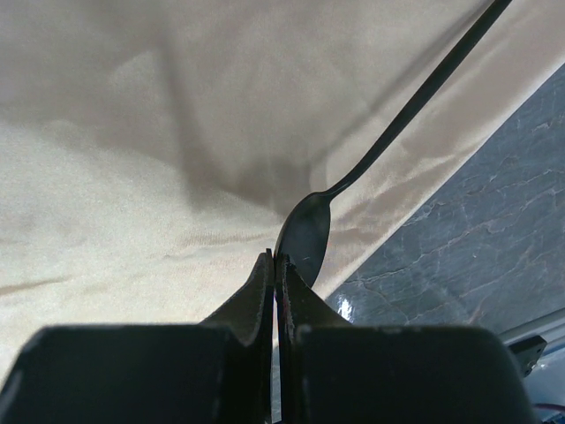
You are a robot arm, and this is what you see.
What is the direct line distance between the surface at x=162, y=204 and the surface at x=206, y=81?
Approx. 6 centimeters

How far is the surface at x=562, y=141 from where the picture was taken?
Approx. 23 centimeters

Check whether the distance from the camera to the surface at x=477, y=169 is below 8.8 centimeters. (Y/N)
N

